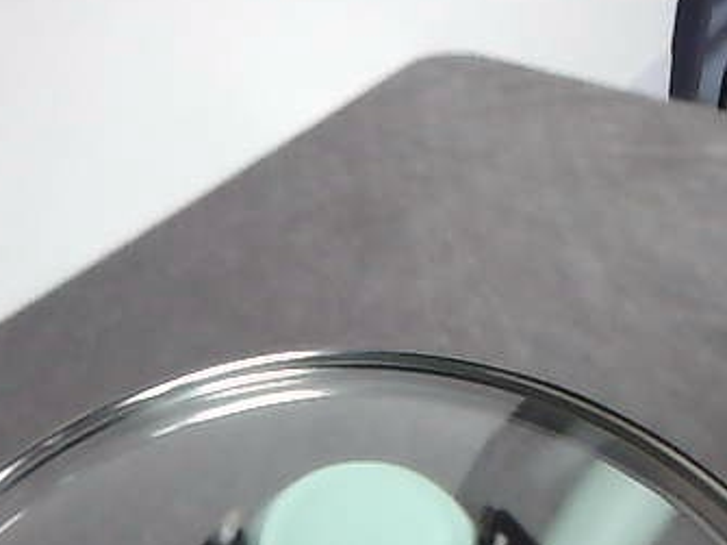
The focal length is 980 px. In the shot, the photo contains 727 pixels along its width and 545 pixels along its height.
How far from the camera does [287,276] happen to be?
635 mm

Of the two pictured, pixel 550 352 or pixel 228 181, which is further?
pixel 228 181

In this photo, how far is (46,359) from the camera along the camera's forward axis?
57.5 centimetres

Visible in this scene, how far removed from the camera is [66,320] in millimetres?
606

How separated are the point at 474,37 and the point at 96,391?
566 mm

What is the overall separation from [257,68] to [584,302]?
0.30 m

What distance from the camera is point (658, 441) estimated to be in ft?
0.59

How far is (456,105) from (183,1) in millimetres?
261

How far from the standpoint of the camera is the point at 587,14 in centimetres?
115.1

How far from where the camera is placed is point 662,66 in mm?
1403

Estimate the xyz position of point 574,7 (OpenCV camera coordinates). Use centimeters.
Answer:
(23.5, -29.6, 112.0)

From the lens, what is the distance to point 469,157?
2.458 ft

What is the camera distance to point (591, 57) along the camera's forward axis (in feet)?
3.92

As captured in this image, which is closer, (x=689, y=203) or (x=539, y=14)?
(x=689, y=203)

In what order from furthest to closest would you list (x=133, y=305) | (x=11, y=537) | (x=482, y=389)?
1. (x=133, y=305)
2. (x=482, y=389)
3. (x=11, y=537)

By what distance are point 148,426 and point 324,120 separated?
0.64 m

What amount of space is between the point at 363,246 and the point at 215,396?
0.47m

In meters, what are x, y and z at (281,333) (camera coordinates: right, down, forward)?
(-0.049, 0.036, 0.588)

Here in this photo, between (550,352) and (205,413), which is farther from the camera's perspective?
(550,352)

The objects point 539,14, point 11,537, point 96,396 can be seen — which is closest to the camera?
point 11,537

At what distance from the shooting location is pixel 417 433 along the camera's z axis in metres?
0.19

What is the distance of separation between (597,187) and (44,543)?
59.1cm

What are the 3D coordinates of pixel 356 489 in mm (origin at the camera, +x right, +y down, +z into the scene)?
(-1, 27, 123)
